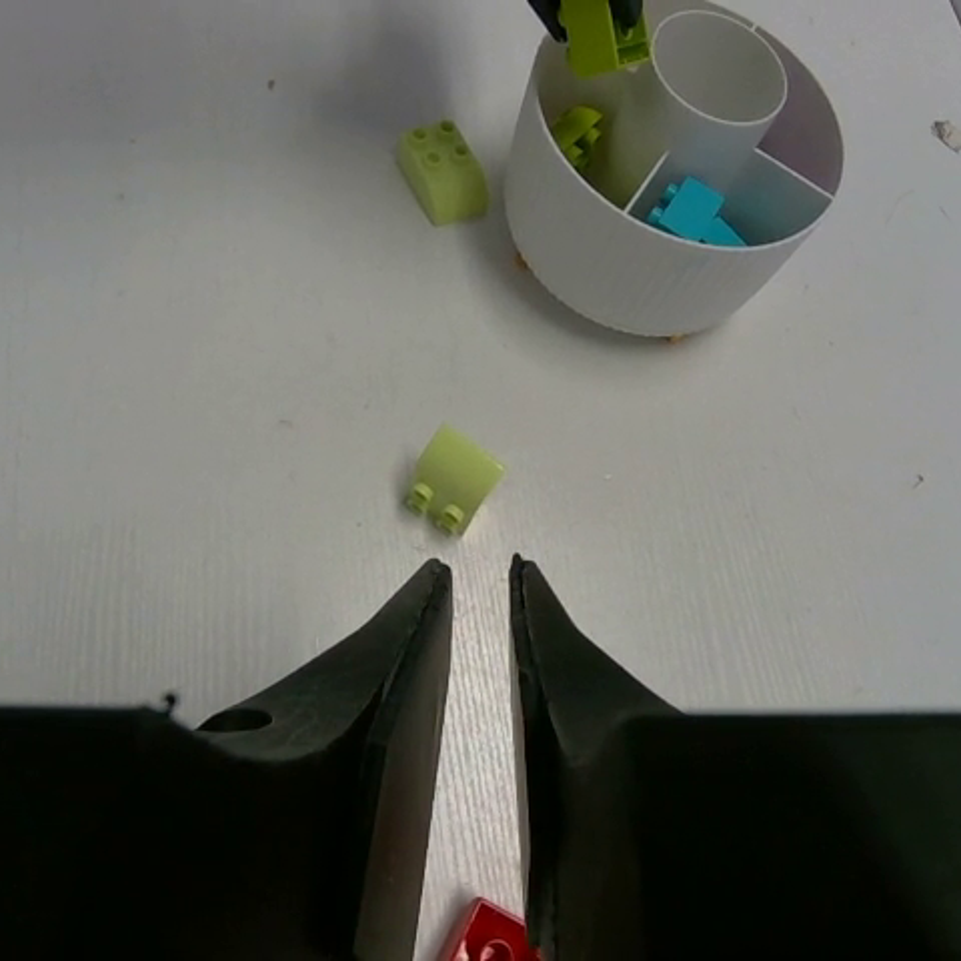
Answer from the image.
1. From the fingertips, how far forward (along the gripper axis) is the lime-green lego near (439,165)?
29.9 centimetres.
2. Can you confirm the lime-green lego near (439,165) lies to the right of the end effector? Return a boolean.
false
